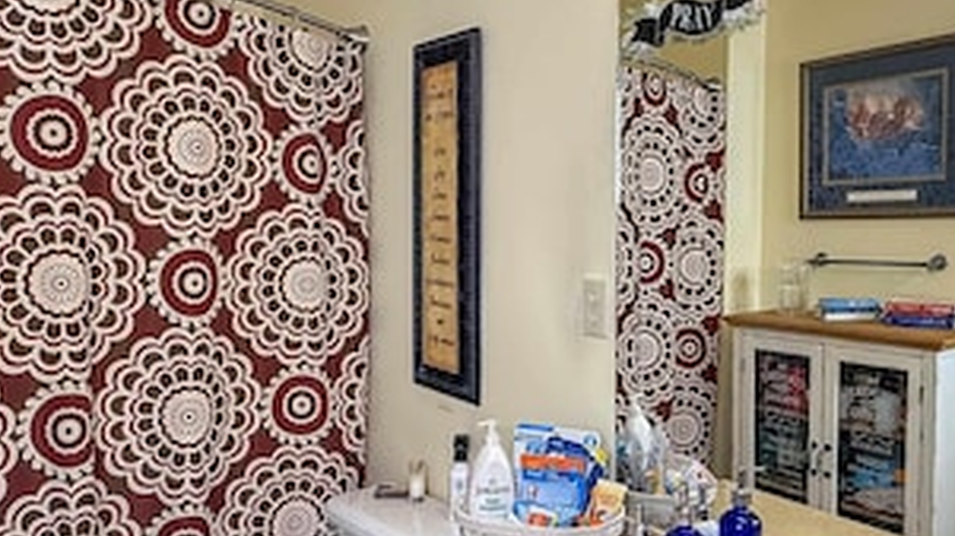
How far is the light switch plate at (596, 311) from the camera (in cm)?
160.3
